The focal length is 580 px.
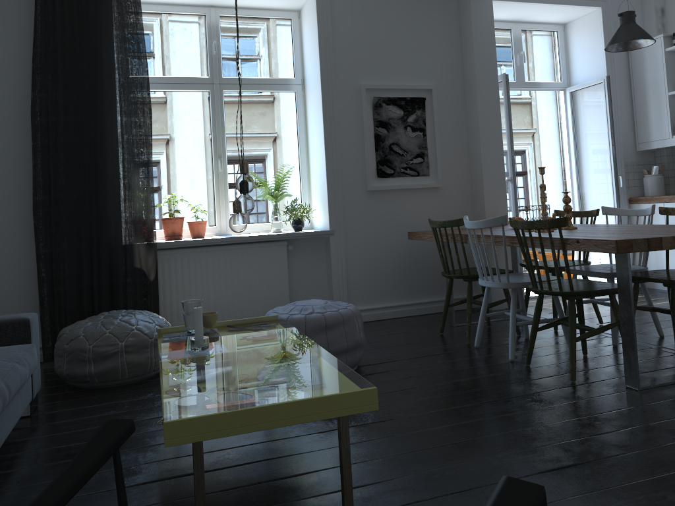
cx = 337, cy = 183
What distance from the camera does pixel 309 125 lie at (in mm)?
5128

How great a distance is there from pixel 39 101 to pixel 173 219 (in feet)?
4.11

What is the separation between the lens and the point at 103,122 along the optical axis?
13.5 ft

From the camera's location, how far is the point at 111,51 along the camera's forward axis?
4.15 meters

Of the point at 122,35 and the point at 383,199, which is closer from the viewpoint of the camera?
the point at 122,35

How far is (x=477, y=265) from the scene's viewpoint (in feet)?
11.8

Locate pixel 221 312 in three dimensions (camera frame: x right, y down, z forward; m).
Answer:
(-0.89, 0.99, 4.44)

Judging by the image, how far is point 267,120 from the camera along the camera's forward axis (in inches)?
201

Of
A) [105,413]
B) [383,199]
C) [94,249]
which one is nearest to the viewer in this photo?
[105,413]

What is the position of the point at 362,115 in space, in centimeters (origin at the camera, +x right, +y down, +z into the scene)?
(21, -57, 485)

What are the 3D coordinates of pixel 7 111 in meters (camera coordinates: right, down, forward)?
(-2.30, -0.50, 4.05)

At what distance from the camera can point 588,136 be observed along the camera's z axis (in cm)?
1630

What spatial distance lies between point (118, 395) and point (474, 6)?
13.3 feet

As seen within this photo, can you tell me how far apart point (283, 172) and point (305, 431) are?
2.93 m

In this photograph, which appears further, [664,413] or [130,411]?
[130,411]

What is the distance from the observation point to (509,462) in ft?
6.71

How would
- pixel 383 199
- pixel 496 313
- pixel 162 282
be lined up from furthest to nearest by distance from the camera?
pixel 383 199, pixel 162 282, pixel 496 313

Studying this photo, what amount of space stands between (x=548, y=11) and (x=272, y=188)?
3260 mm

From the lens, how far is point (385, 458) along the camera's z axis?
2.14 metres

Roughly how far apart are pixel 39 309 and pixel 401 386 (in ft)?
8.29

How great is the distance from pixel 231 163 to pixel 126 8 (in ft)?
4.85

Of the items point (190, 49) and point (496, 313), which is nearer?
point (496, 313)

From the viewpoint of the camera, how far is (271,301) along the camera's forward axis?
180 inches
